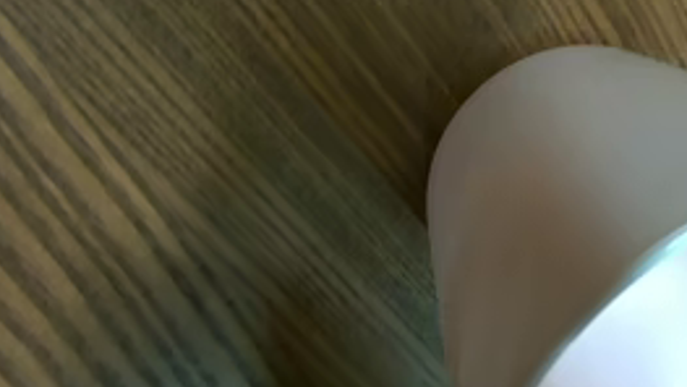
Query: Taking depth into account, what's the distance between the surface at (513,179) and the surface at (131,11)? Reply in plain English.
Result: 7.4 centimetres or so.
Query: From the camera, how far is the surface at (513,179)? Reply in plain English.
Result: Maybe 11.4 centimetres.
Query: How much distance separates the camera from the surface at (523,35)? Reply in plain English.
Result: Close to 15.6 centimetres.
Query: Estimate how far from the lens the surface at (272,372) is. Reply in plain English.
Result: Somewhere near 18.3 centimetres.
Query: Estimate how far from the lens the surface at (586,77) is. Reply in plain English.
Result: The depth is 13.3 centimetres.
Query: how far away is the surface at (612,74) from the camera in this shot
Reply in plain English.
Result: Around 13.0 centimetres.
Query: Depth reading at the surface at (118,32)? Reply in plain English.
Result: 15.0 centimetres or so.
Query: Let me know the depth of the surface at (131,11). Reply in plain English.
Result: Roughly 14.9 centimetres.
